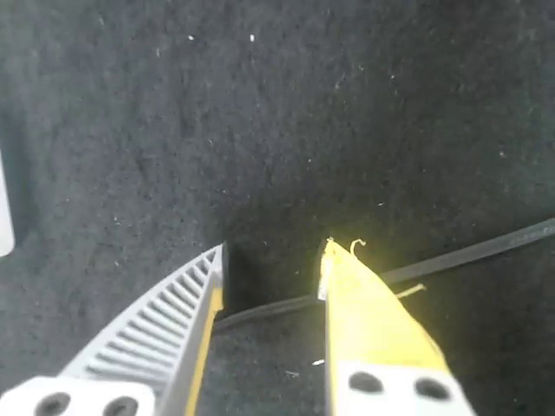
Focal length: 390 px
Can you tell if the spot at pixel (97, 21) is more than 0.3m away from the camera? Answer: No.
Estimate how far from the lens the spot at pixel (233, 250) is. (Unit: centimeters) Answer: 12.8cm.
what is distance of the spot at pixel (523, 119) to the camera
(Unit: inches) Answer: 5.0in.
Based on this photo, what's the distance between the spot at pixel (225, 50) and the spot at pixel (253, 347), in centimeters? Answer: 9.6cm.
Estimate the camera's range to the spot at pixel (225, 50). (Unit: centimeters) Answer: 12.4cm.
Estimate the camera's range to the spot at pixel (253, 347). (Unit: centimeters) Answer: 13.0cm.
